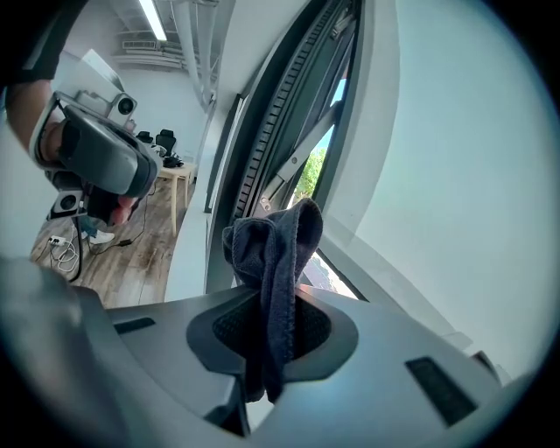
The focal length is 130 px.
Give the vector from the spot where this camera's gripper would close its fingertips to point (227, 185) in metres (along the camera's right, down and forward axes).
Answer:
(-0.086, -0.115, 0.121)

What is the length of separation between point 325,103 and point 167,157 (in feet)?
5.357

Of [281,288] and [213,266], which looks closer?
[281,288]

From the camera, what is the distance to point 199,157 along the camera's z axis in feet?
9.091

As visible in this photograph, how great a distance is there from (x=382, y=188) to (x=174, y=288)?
133.8cm

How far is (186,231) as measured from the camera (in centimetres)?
140.6

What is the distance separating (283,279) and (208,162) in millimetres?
3023

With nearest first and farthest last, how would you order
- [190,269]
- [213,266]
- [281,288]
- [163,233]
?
[281,288], [213,266], [190,269], [163,233]

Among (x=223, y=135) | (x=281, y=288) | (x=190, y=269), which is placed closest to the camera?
(x=281, y=288)

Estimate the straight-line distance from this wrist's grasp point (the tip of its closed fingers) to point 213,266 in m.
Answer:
0.268

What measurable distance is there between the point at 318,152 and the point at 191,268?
130.9cm

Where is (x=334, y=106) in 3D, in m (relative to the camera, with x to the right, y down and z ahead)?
(0.110, -0.223, 0.200)

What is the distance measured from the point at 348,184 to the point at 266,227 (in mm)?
223

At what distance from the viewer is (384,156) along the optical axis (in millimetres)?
178

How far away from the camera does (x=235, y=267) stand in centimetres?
9.8

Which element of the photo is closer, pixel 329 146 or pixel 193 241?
pixel 329 146

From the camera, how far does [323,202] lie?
28.5cm

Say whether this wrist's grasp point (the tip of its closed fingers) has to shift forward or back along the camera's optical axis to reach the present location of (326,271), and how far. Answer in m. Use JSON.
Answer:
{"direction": "forward", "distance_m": 0.134}

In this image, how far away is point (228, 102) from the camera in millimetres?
1751

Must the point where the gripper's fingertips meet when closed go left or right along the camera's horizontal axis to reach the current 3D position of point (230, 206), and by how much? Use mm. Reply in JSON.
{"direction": "left", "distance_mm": 85}

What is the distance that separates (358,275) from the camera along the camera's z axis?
0.677 feet

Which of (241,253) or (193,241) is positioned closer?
(241,253)

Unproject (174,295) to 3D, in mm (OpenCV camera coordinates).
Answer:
(-803, 583, 784)

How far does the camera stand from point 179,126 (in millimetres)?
2312

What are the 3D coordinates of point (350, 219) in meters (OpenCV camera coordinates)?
(0.143, -0.002, 0.244)

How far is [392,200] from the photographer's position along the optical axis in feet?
0.572

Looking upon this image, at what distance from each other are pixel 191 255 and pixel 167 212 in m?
0.923
